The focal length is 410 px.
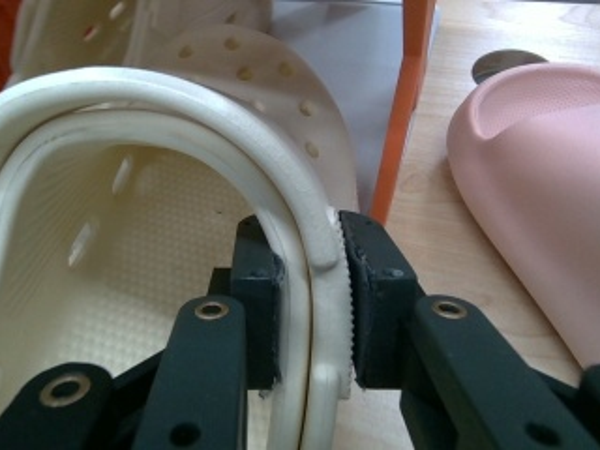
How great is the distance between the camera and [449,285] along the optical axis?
0.199 metres

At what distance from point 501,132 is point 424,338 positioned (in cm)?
15.1

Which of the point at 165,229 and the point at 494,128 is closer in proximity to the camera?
the point at 165,229

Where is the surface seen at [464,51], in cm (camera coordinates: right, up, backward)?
(11.4, 12.1, -29.1)

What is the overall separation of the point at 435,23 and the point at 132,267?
27.5cm

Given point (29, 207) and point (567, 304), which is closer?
point (29, 207)

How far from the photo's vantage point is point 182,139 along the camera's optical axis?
8.0 cm

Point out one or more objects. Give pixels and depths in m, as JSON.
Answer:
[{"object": "held clog", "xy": [570, 177], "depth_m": 0.164}, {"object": "orange rack leg", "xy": [404, 104], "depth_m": 0.166}]

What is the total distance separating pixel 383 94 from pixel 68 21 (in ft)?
0.643

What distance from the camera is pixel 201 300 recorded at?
7.3 centimetres

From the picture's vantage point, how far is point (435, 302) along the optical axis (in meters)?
0.074

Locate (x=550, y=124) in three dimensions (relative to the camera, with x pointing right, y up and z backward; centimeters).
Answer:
(10.3, 4.2, -17.5)

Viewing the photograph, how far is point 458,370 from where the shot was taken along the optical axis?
57 millimetres

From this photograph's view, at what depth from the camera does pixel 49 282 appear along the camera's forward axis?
12.3 cm

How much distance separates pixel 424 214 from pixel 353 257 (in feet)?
0.483

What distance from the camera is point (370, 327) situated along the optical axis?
0.077 metres

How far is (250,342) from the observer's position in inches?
3.00

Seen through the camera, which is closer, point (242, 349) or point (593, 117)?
point (242, 349)
